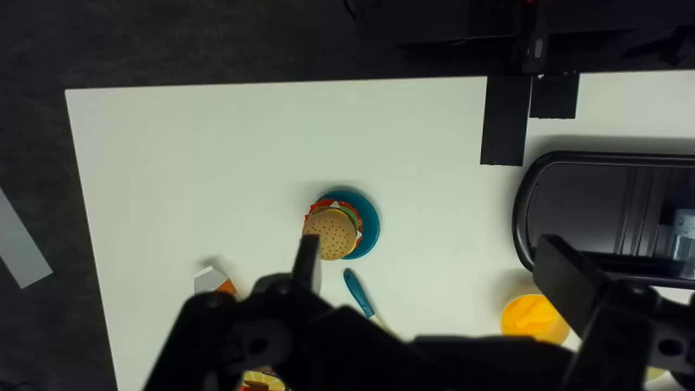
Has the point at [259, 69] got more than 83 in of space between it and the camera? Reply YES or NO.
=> NO
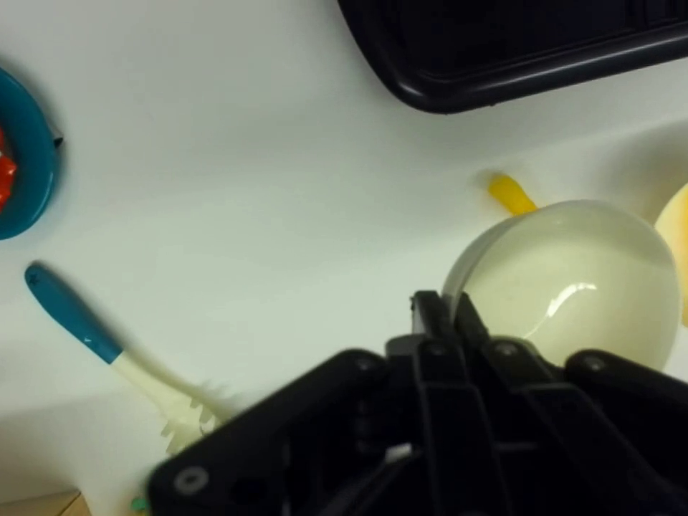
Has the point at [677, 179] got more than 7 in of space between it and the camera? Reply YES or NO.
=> YES
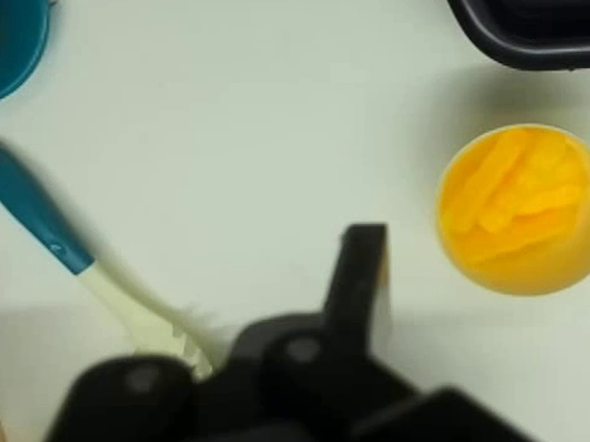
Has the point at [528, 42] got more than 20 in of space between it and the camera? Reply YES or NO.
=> NO
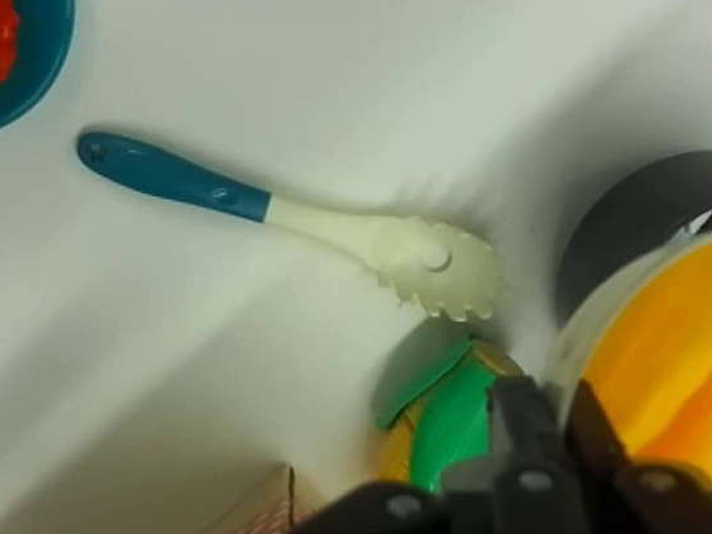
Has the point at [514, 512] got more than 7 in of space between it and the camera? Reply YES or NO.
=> NO
